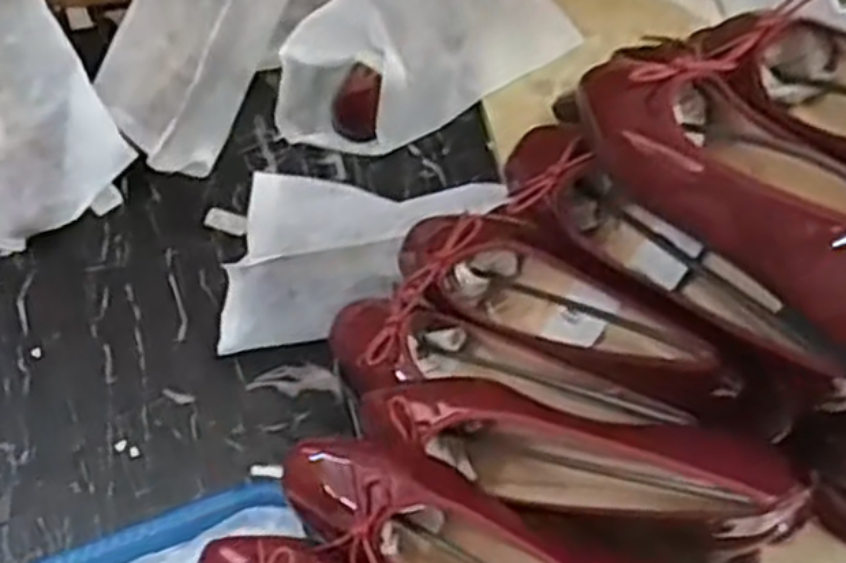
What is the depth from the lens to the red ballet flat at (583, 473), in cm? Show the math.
Opposite edges: (358, 410), (805, 507)
Physical size across the line of sight ≈ 27.2 cm
Size in the image = √((805 - 358)² + (507 - 410)²) = 457 px
Focal length ≈ 970 px
Depth = focal length · physical size / size in the image = 970 · 27.2 / 457 = 57.7 cm
